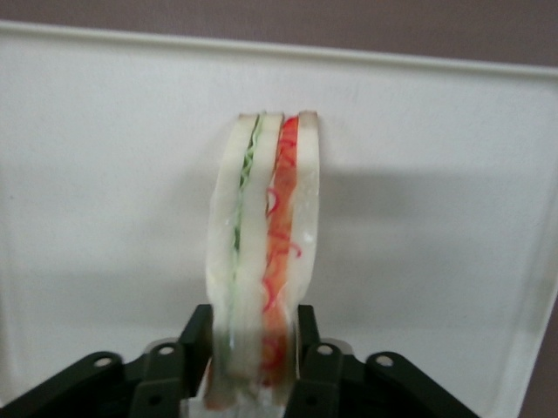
fingertips to the sandwich at column 262, row 252 under 7 centimetres?
yes
